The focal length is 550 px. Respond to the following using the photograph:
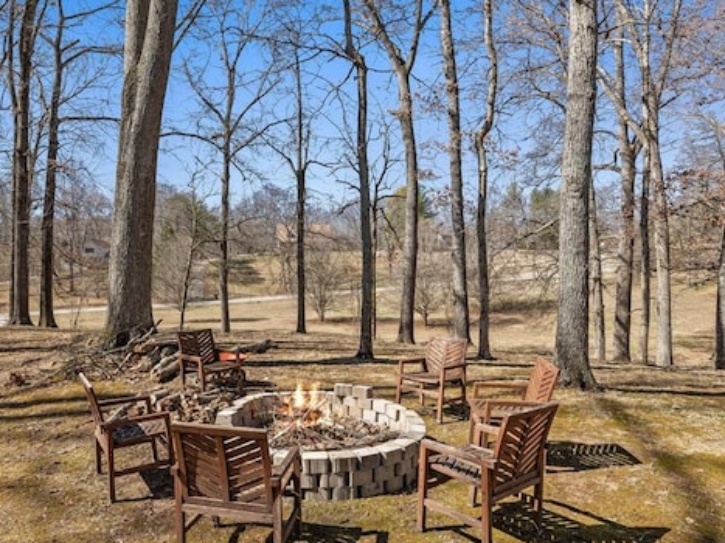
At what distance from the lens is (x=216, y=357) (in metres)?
6.95

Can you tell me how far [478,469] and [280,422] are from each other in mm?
1985

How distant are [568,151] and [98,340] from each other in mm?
6999

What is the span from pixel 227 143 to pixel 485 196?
868 cm

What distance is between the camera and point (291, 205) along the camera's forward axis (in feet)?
60.0

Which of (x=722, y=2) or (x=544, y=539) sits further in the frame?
(x=722, y=2)

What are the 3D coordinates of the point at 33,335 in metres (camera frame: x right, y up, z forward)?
(-7.29, -1.43, 11.81)

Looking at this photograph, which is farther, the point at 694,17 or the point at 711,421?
the point at 694,17

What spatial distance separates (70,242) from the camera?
21.2 meters

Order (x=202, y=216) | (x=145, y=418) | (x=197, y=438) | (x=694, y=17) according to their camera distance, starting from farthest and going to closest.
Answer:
(x=202, y=216) > (x=694, y=17) > (x=145, y=418) > (x=197, y=438)

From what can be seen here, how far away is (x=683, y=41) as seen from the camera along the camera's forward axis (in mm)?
13444

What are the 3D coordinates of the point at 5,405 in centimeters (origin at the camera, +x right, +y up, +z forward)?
(-415, -156, 620)

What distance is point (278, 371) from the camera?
26.4 feet

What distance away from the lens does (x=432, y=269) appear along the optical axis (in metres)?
29.3

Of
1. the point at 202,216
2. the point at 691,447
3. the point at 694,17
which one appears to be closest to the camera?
the point at 691,447

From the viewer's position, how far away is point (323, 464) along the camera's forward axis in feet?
13.2

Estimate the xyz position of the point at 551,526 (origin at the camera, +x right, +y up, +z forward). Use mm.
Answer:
(1241, -1685, 3801)

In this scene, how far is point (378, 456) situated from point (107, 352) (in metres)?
4.97

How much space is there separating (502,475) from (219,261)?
44.4 ft

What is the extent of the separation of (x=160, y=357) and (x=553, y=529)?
5.36 m

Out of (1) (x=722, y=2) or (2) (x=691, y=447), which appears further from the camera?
(1) (x=722, y=2)

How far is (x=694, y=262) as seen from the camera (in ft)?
50.3

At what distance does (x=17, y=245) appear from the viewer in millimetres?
14020
